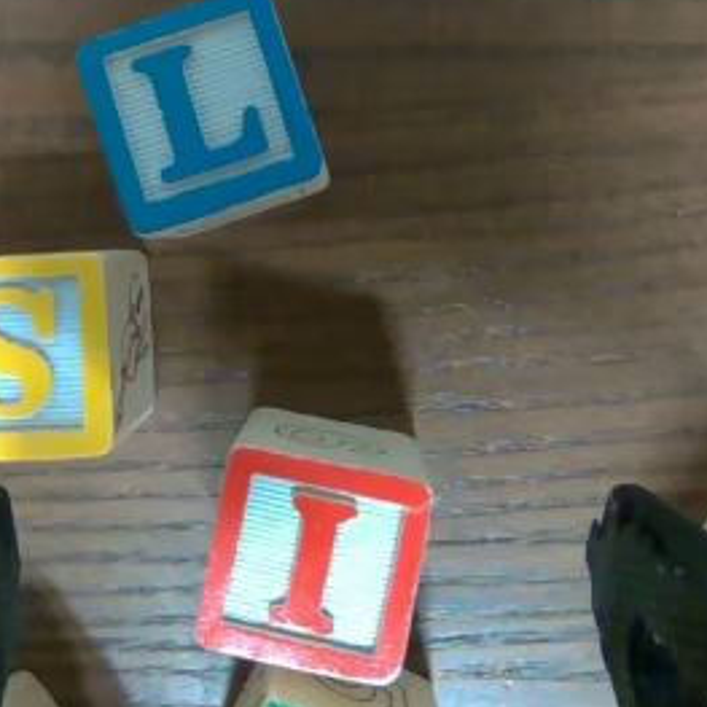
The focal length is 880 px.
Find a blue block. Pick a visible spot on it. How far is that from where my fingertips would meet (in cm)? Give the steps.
Where the fingertips would meet: at (288, 538), depth ≈ 9.5 cm
Blue block: at (202, 119), depth ≈ 12.7 cm
Ahead = object depth − fingertip depth = 12.7 − 9.5 = 3.2 cm
Right of the fingertips ≈ -1.3 cm
Down from the fingertips ≈ -5.0 cm
Total distance = √(ahead² + right² + down²) = √(3.2² + (-1.3)² + (-5.0)²) = 6.1 cm
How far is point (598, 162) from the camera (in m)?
0.154
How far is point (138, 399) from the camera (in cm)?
14.5
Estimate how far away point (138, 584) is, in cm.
15.6
